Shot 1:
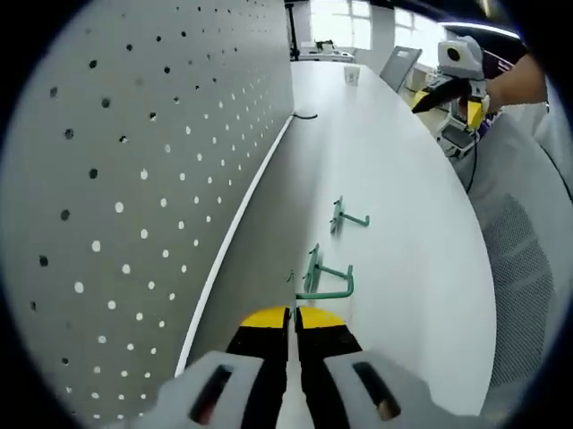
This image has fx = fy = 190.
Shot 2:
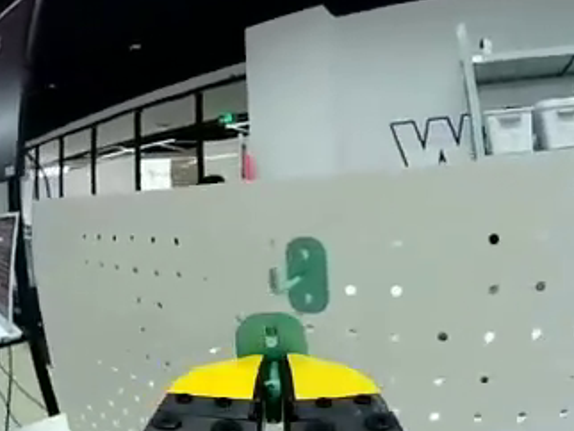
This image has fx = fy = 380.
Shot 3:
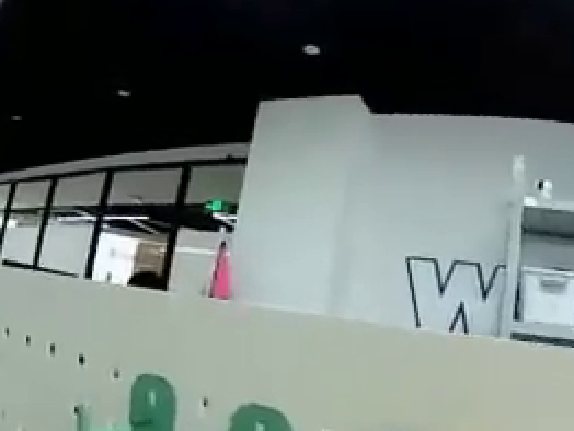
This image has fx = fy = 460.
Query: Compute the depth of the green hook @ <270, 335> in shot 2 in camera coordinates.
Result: ~12.5 cm.
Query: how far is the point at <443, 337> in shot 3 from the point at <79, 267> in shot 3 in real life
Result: ~483.4 cm.
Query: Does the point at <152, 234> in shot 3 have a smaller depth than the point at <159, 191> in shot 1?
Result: No.
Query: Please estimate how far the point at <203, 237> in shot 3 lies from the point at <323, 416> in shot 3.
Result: ~382.3 cm.
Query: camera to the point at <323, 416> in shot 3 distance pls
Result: ~14.4 cm.
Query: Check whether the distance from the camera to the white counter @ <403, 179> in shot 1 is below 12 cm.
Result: No.
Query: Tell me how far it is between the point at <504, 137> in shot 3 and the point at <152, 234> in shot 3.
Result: ~306.7 cm.
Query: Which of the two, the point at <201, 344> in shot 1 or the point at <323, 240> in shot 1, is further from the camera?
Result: The point at <323, 240> in shot 1.
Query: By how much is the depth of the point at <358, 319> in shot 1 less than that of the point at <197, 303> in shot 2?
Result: 11.4 cm.
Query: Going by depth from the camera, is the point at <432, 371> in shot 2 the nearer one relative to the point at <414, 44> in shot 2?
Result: Yes.
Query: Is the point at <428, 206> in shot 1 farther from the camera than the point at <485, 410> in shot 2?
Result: Yes.
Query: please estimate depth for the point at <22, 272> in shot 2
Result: ~64.8 cm.
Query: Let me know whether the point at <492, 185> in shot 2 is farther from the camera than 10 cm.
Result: Yes.
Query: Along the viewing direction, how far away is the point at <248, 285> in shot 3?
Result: ~282.6 cm.
